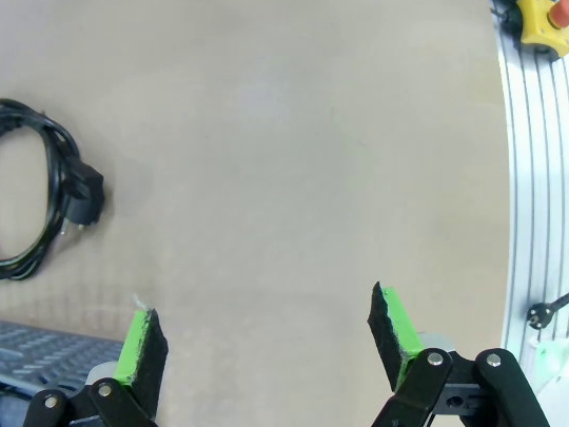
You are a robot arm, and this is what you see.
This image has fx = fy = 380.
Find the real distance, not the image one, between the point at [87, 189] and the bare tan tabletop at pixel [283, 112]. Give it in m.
0.158

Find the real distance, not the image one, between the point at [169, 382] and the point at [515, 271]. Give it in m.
0.424

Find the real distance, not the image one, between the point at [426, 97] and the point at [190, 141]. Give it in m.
0.193

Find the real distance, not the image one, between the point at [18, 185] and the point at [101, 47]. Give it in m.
0.143

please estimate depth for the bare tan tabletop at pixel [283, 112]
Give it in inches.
11.3

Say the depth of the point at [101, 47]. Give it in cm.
28.7

